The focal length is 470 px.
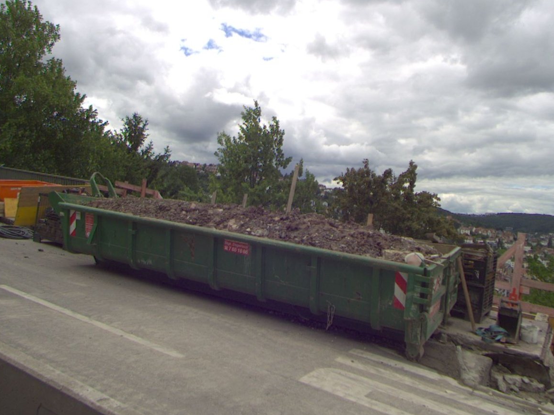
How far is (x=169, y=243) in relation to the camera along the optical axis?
6614 mm

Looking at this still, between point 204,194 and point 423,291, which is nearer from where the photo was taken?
point 423,291

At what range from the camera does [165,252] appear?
674 cm

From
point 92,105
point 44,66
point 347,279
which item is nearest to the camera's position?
point 347,279

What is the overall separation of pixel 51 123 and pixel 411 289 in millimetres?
20962

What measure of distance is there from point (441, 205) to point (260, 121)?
28.2 feet

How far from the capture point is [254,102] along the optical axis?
20.8m

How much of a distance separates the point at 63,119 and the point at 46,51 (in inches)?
155

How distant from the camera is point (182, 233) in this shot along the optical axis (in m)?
6.54

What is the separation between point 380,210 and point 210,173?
26.6 feet

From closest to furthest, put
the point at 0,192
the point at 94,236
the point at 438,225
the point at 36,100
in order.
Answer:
the point at 94,236 < the point at 0,192 < the point at 438,225 < the point at 36,100

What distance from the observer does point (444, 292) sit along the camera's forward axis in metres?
5.46

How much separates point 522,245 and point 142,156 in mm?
24647

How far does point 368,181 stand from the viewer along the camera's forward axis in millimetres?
16378

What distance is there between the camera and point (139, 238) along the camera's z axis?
695 cm

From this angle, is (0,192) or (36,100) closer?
(0,192)

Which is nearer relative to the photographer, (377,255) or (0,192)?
(377,255)

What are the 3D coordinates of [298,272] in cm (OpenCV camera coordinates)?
(25, 74, 565)

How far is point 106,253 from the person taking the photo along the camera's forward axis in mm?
7340

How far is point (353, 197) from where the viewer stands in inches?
672

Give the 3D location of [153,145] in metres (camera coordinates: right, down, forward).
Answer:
(-8.41, -4.05, 32.07)

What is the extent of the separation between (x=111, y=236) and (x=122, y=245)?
0.84 feet

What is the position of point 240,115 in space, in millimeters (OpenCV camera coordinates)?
(-1585, -3911, 20663)
